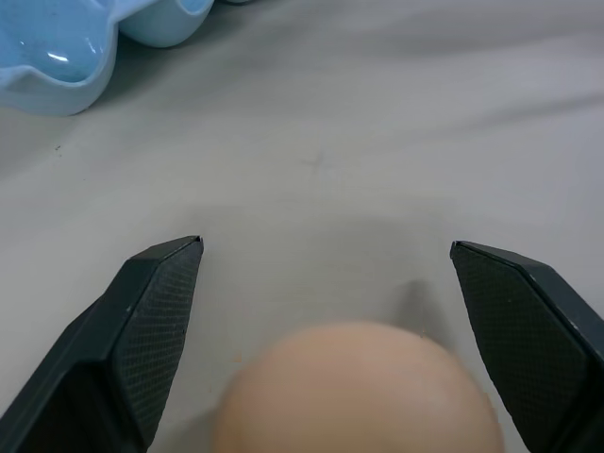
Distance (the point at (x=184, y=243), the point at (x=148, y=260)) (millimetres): 17
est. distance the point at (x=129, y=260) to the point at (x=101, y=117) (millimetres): 94
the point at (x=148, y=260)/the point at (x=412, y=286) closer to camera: point at (x=148, y=260)
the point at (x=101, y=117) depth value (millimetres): 142
